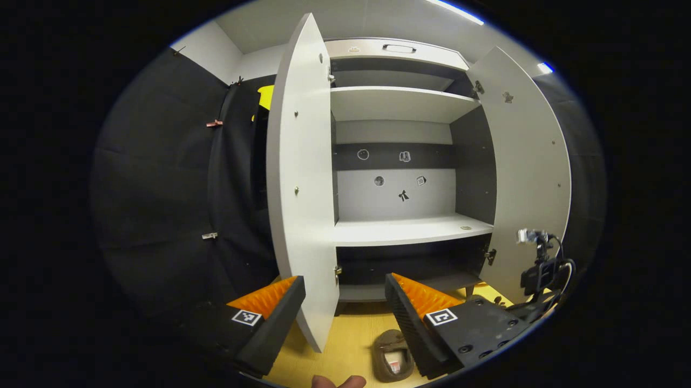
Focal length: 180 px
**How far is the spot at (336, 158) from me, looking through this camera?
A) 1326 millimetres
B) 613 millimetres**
B

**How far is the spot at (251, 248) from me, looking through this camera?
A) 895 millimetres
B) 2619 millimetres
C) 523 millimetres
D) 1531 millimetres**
A

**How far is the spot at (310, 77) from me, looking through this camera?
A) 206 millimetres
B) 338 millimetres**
A

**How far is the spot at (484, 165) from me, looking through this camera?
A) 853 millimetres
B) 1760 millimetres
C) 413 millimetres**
C

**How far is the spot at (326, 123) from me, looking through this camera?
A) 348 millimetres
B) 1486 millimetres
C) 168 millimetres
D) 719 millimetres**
A

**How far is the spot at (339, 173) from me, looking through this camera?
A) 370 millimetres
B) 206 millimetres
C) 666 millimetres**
C

